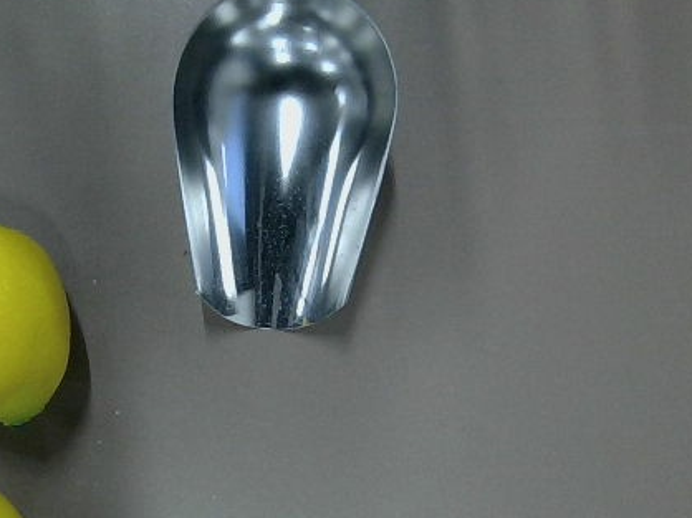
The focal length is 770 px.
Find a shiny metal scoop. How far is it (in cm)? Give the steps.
Location: (285, 93)
Edge pixels: (177, 145), (388, 145)
Span in the image = 388 - 177 = 211 px
True span ~ 9.4 cm
Distance = focal length * true span / span in the image = 770 * 9.4 / 211 = 34.3 cm
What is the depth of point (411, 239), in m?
0.372
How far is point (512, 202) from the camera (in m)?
0.371
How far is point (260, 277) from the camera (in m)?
0.356
